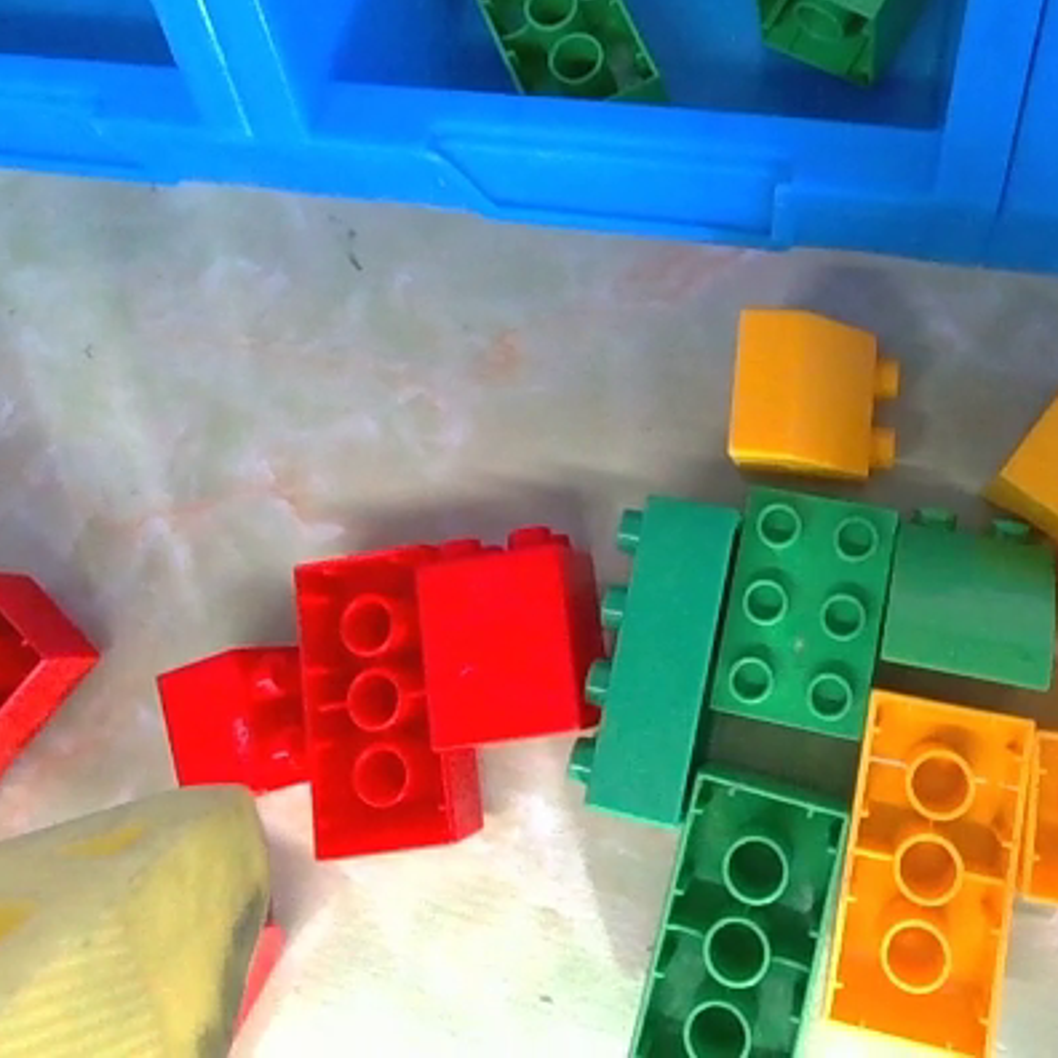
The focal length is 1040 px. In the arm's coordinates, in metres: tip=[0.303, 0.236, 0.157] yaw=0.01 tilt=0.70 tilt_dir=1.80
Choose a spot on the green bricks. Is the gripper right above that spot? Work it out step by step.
Green bricks: pixel (789, 607)
Going straight down, the gripper lands at: (800, 735)
Error right in the picture ≈ 0.000 m
Error up in the picture ≈ 0.027 m
Picture right, in the arm's axes = (cos(yaw), sin(yaw)) = (cos(0.01), sin(0.01)) = (1.000, 0.010)
Picture up, in the arm's axes = (-sin(yaw), cos(yaw)) = (-0.010, 1.000)
Move = error right · picture right + error up · picture up = 0.000 · (1.000, 0.010) + 0.027 · (-0.010, 1.000) = (0.000, 0.027) m
Goal = tip + move = (0.303, 0.236) + (0.000, 0.027) = (0.303, 0.263) m
Length of the move = √(0.000² + 0.027²) = 0.027 m
Lined up (within 0.02 m)? 0.027 ≥ 0.02, so no
